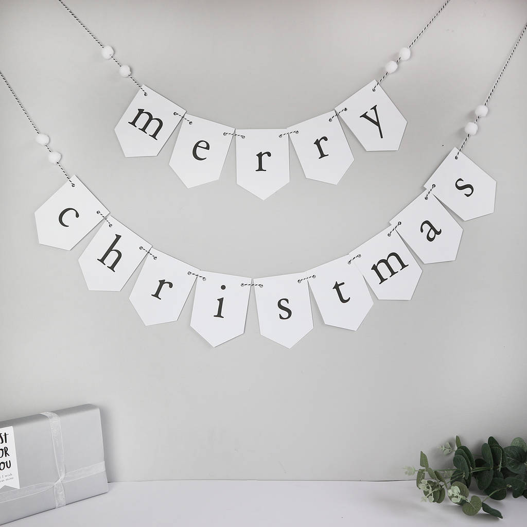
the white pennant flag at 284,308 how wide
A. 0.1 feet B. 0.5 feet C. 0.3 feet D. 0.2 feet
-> C.
